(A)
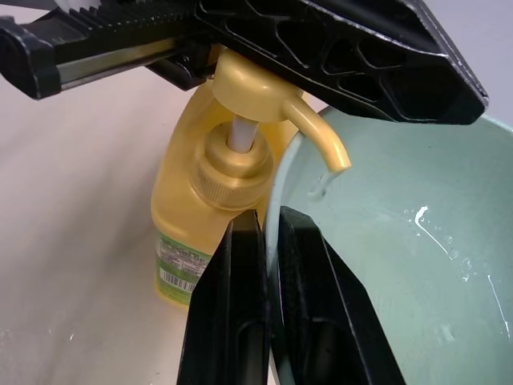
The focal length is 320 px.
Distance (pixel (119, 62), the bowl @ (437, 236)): 14 cm
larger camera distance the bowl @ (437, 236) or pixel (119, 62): The bowl @ (437, 236)
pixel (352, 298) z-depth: 6 cm
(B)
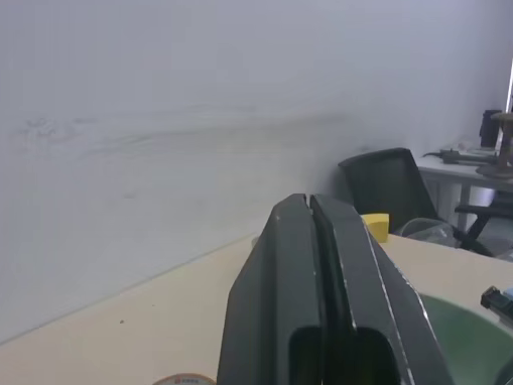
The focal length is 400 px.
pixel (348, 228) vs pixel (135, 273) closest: Pixel (348, 228)
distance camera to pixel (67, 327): 54 cm
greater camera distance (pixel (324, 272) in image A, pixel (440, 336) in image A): Pixel (440, 336) in image A
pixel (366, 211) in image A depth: 13 cm
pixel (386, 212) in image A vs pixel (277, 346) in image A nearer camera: Pixel (277, 346) in image A
